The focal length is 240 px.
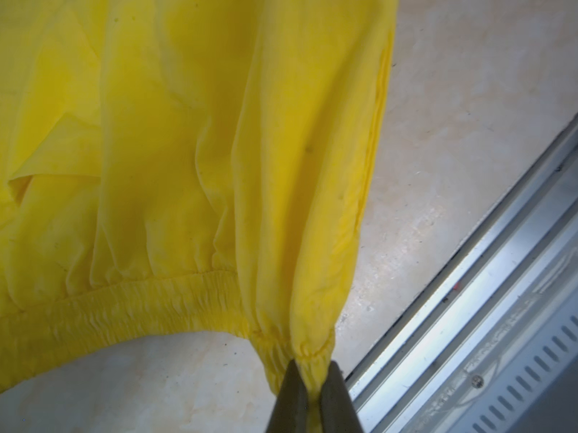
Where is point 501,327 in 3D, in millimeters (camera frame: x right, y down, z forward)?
(186, 91, 199)

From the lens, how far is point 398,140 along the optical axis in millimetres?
199

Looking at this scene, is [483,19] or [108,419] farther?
[108,419]

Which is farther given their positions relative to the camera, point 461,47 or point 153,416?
point 153,416

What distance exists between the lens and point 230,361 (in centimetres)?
21.2

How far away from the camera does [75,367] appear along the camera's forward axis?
219 mm

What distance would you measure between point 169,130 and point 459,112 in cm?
23.6

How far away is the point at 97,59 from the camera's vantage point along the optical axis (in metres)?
0.21

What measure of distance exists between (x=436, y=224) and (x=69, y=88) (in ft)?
1.06

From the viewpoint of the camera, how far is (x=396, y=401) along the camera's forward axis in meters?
0.21

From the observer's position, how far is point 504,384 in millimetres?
200

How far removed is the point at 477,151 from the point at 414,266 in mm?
104

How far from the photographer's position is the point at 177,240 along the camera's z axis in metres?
0.19

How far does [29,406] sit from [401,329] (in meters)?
0.34

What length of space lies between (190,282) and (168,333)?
0.165 feet

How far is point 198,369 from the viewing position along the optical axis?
214 millimetres

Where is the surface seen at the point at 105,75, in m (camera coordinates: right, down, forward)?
(-0.140, -0.101, 0.197)

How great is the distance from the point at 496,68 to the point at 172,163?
0.27 metres

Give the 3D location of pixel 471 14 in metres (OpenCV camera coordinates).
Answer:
(0.149, -0.154, 0.193)

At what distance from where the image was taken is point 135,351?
216 millimetres

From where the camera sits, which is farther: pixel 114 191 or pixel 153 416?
pixel 153 416
